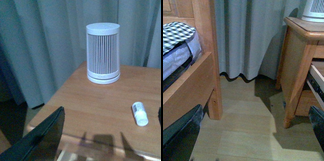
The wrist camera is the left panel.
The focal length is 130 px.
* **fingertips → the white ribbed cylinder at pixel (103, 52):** 33.9 centimetres
